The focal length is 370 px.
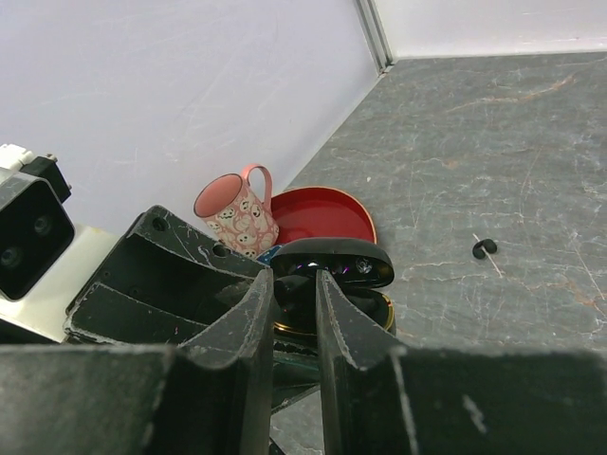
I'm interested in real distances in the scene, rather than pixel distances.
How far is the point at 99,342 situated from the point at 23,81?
47.0 centimetres

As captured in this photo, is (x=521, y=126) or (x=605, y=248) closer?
(x=605, y=248)

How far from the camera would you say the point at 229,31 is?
61.2cm

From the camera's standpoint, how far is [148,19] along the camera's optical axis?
0.529 metres

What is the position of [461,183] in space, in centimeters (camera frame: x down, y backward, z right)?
(-6.2, -51.2, 22.2)

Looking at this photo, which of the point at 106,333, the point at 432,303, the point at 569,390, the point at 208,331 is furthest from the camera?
the point at 432,303

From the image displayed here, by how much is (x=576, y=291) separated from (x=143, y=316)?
1.306 ft

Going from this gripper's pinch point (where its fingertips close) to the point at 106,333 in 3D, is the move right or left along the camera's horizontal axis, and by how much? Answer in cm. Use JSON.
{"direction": "left", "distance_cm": 7.7}

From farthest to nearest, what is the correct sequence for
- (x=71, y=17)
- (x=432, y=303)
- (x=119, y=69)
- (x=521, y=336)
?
(x=119, y=69) → (x=71, y=17) → (x=432, y=303) → (x=521, y=336)

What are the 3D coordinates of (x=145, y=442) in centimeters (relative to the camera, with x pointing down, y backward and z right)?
(1.7, -2.9, -1.2)

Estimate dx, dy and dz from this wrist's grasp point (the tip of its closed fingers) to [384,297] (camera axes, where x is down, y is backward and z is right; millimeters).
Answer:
(8, -6, 37)

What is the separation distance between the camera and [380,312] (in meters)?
0.151

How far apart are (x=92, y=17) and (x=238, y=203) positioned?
1.018ft

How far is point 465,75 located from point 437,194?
0.286 meters

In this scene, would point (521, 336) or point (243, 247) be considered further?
point (243, 247)

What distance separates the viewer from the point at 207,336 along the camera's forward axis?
8.4 centimetres

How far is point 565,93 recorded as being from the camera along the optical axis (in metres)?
0.526

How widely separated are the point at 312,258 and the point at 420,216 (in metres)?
0.388

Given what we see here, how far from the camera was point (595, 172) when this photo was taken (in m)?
0.432

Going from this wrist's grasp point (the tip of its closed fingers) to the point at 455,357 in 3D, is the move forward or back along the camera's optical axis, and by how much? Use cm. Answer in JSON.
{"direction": "back", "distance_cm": 11.6}

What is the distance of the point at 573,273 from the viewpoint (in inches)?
14.78

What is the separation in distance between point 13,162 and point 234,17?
0.548 meters

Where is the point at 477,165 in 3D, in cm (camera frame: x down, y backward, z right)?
(-8.9, -51.9, 24.8)

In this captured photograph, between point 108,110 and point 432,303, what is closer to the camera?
point 432,303

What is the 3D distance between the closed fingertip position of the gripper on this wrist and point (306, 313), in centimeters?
1.4

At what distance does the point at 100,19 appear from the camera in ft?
1.613

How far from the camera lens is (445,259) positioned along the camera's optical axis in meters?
0.452
